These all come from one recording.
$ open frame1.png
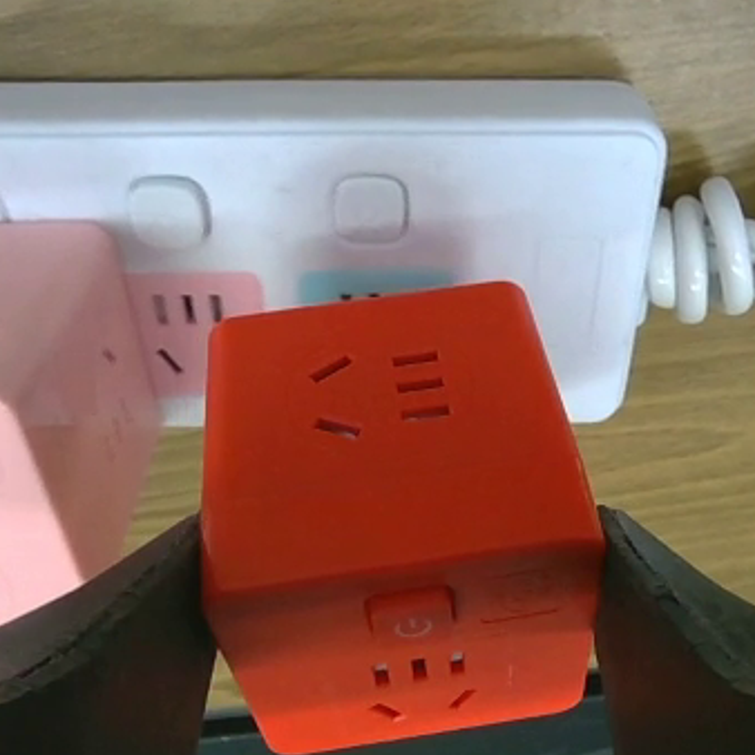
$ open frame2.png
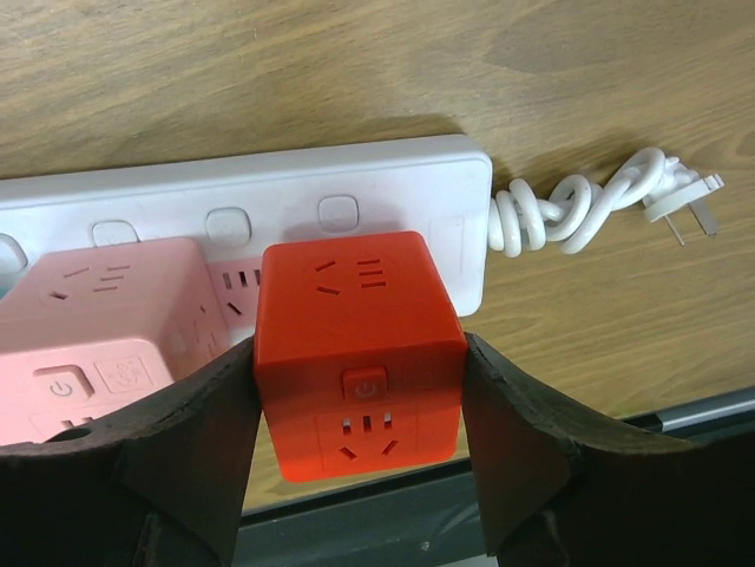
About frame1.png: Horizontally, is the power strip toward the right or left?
left
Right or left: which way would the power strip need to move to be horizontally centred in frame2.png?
right
